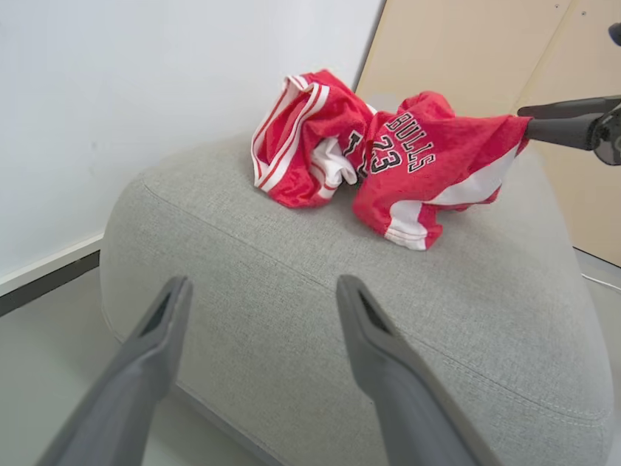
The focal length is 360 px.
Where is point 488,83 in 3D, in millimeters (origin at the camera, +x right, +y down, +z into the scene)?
(537, -456, 1202)

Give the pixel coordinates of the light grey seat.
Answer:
(329, 312)

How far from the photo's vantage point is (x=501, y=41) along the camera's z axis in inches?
45.15

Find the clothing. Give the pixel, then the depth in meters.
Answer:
(393, 153), 0.359 meters

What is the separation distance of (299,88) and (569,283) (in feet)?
1.181

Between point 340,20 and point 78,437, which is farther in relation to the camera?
point 340,20

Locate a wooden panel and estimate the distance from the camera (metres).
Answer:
(482, 36), 1.159 metres

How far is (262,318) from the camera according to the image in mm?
329

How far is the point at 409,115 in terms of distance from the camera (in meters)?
0.355

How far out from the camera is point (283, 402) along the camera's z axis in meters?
0.341

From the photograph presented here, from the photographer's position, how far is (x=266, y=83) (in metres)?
0.978

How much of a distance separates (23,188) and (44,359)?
0.265 m

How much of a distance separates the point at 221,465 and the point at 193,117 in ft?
2.191

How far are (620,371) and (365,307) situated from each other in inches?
43.50

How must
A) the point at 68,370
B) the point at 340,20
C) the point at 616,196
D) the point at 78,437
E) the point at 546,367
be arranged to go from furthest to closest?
the point at 616,196 → the point at 340,20 → the point at 68,370 → the point at 546,367 → the point at 78,437

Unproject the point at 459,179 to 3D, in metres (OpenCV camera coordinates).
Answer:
(0.133, -0.048, 0.351)

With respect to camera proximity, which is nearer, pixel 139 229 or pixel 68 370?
pixel 139 229

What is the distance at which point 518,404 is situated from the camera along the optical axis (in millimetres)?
292

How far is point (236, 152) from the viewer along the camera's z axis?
44.7 cm

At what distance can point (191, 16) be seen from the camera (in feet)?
2.121
